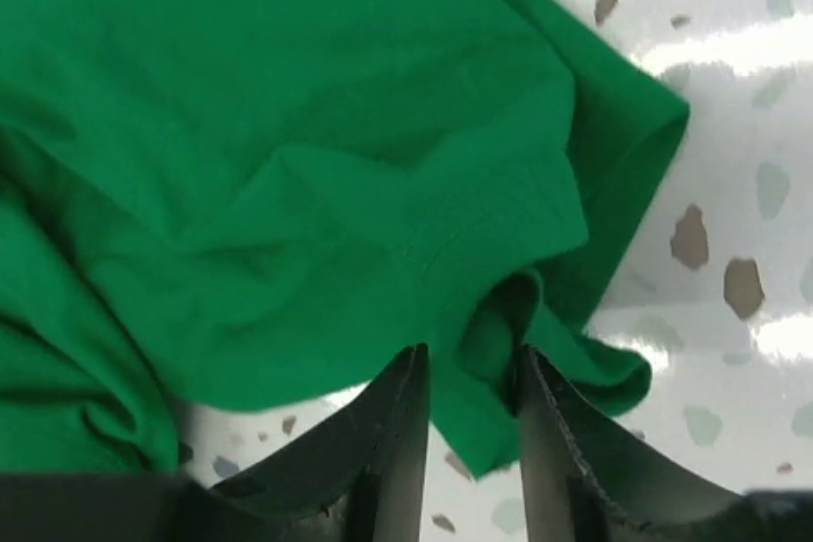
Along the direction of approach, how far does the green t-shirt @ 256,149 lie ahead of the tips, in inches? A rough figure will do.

approximately 4 inches

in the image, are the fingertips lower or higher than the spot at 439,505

higher

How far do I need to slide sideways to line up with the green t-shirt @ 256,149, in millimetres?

left by 74 millimetres

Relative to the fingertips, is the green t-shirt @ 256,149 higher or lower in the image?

higher

